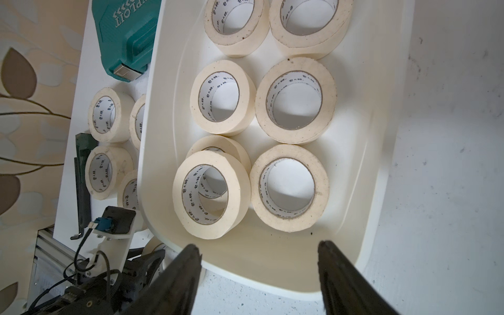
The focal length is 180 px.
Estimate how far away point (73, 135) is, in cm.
48.7
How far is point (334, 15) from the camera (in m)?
0.235
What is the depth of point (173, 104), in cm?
31.3
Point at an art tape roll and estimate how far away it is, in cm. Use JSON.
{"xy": [296, 70], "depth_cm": 25.1}
